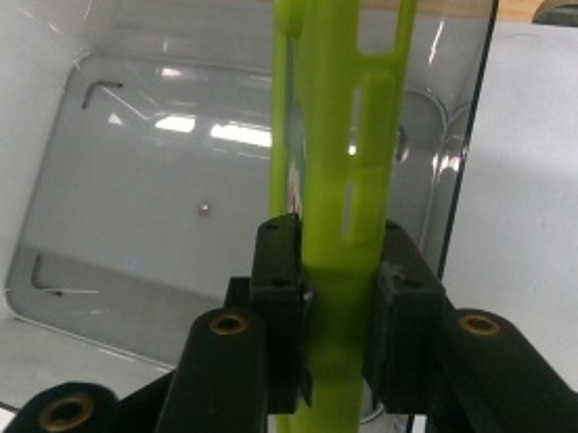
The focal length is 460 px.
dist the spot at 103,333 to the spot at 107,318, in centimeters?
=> 0.8cm
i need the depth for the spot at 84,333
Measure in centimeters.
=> 24.6cm
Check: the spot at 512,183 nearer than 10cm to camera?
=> no
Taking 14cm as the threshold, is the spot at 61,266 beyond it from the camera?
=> yes
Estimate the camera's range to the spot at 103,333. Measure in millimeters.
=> 243mm
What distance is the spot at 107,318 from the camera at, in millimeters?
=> 244mm
